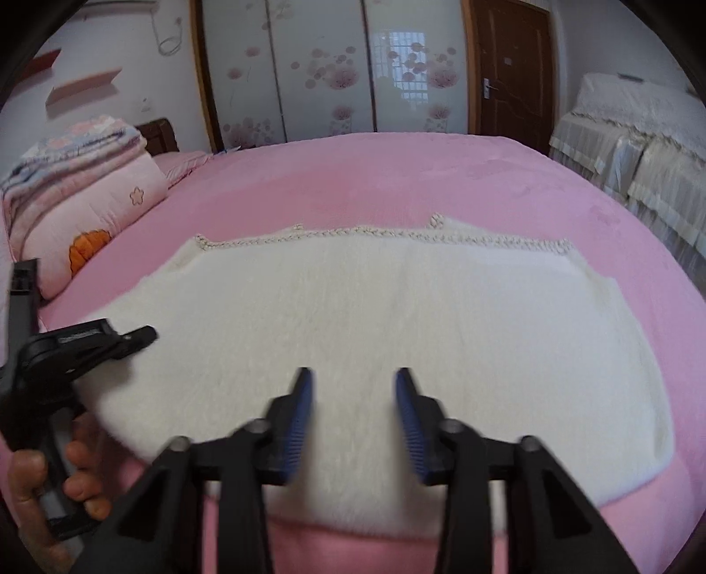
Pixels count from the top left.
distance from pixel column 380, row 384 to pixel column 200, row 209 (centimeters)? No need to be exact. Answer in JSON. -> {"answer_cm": 62}
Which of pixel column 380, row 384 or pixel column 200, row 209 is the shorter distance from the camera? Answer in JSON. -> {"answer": "pixel column 380, row 384"}
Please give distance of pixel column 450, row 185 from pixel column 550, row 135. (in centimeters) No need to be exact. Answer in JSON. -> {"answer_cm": 274}
